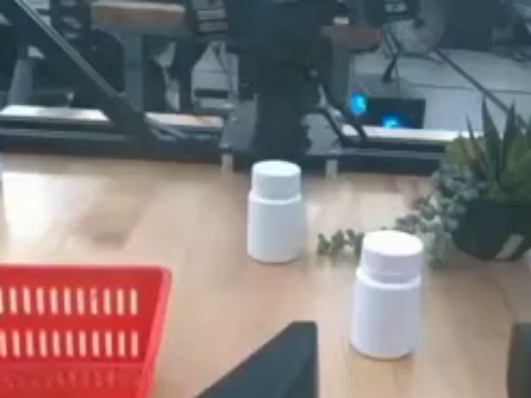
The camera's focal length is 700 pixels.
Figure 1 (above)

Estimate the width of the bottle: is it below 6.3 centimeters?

Yes.

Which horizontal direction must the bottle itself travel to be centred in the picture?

Left.

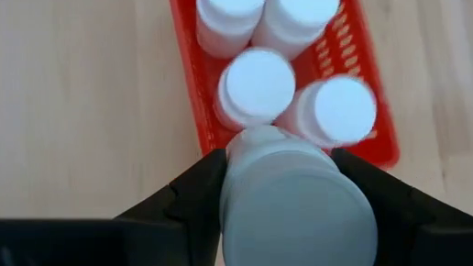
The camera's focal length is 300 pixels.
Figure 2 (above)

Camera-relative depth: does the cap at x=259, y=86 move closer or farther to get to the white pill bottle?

Closer.

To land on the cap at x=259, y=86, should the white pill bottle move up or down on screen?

Up.

